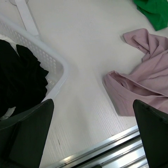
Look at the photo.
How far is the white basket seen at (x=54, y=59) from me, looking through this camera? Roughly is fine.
about 31 centimetres

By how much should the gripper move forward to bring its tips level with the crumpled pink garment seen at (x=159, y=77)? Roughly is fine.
about 19 centimetres

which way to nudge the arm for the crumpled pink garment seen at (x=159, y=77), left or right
right

